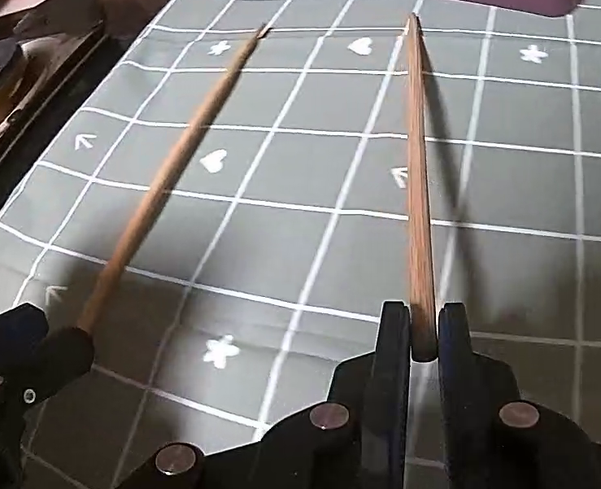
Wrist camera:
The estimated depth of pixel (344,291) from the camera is 18.3 centimeters.
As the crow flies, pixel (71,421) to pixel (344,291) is 12.5 centimeters.
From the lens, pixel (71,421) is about 18.1 centimeters away.
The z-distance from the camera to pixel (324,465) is 7.6 centimeters.
